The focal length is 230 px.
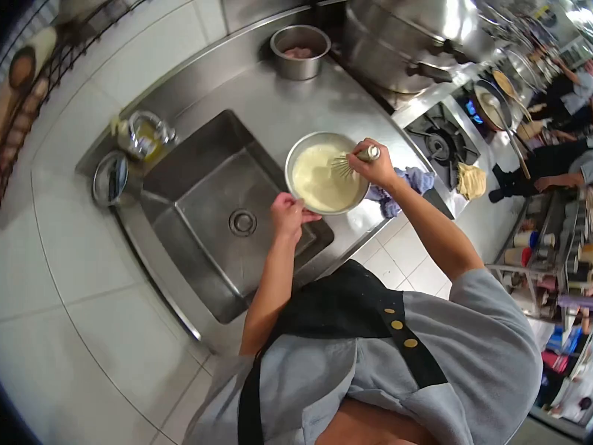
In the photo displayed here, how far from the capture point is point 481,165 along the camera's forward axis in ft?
2.548

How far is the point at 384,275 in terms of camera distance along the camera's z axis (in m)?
1.449

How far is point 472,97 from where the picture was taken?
725 mm

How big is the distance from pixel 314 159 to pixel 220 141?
1.344ft

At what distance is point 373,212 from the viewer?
0.608 meters

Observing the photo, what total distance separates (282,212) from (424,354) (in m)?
0.369

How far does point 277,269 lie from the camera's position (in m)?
0.439

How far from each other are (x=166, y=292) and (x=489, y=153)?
53.67 inches

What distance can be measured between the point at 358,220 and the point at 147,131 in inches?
25.33

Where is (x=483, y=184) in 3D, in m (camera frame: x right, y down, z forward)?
(0.766, -0.154, 0.704)

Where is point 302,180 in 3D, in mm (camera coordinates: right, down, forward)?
(15, -106, 570)

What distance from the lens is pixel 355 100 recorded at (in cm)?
63.3

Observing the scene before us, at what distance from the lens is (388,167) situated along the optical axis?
1.428 ft

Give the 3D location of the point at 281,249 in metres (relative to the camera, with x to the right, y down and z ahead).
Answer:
(-0.029, 0.052, 0.450)

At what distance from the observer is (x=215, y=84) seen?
608mm

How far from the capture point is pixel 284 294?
0.429 meters

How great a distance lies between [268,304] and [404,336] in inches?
9.97
